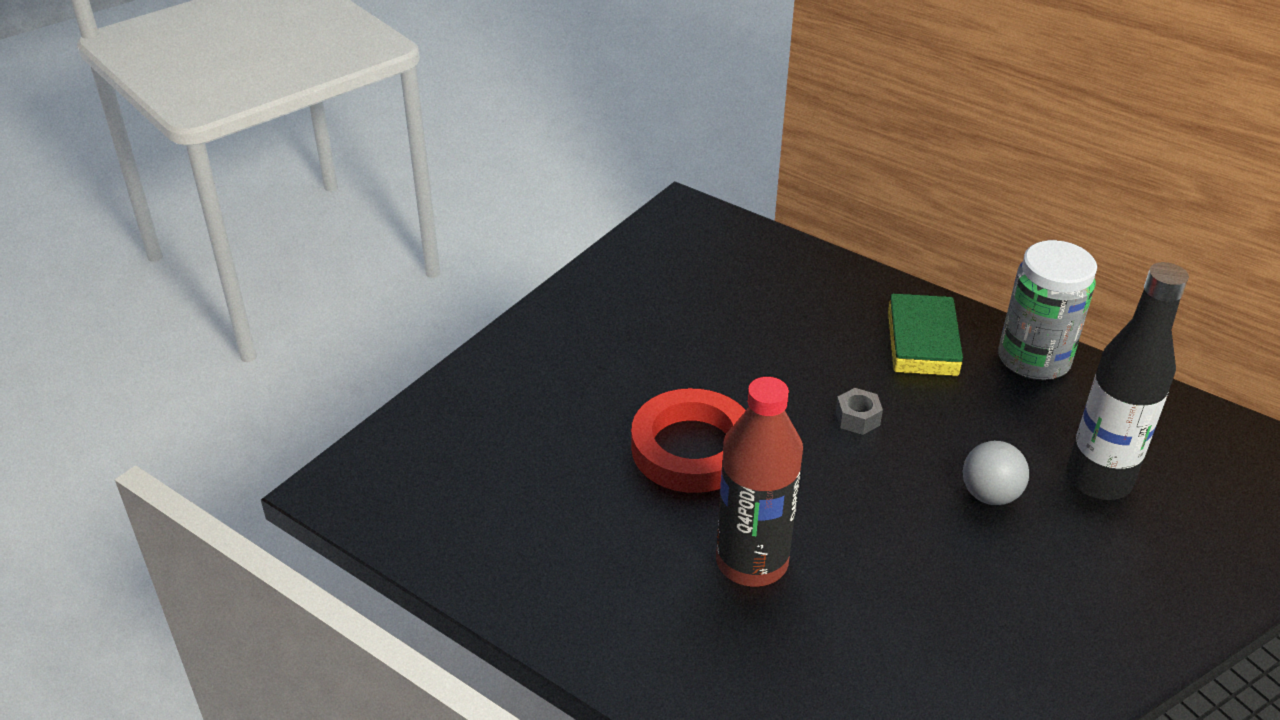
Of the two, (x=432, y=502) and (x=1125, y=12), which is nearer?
(x=432, y=502)

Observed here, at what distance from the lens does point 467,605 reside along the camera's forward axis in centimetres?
106.3

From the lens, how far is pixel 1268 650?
101.4 cm

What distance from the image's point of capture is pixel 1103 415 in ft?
3.633

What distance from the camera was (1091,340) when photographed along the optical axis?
1656 mm

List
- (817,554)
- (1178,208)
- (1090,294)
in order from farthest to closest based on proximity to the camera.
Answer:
(1178,208) > (1090,294) > (817,554)

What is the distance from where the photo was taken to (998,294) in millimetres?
1704

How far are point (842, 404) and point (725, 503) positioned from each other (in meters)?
0.232

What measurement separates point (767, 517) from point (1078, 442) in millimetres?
321

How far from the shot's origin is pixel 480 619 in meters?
1.053

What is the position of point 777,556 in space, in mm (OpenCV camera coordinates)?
(113, 162, 1063)

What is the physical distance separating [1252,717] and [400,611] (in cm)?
117.5

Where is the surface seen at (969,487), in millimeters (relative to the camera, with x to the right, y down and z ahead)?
(290, 112, 1138)

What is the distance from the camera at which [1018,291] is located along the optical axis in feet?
4.063

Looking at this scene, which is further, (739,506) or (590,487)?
(590,487)

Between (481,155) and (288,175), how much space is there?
402 mm

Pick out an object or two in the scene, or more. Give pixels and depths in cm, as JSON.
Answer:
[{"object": "jar", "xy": [1047, 309], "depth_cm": 121.9}, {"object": "sponge", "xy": [924, 335], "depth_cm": 129.5}]

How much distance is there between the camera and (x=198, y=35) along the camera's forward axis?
2165 millimetres
